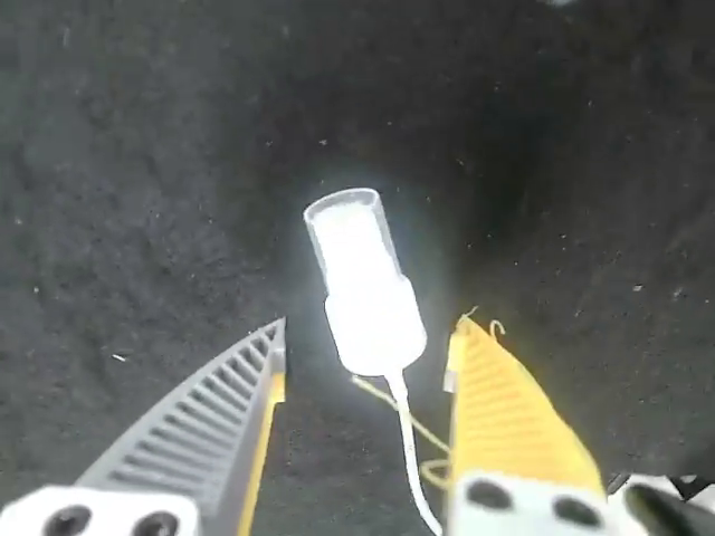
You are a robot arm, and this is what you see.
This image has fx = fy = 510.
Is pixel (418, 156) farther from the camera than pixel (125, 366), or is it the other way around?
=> pixel (125, 366)
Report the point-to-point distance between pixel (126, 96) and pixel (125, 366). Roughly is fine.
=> 7 cm
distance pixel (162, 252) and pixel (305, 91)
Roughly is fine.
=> 5 cm
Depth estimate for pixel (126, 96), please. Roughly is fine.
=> 10 cm
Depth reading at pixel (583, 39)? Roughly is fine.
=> 11 cm
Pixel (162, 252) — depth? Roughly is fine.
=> 12 cm
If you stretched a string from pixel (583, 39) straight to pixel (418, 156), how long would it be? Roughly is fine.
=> 4 cm
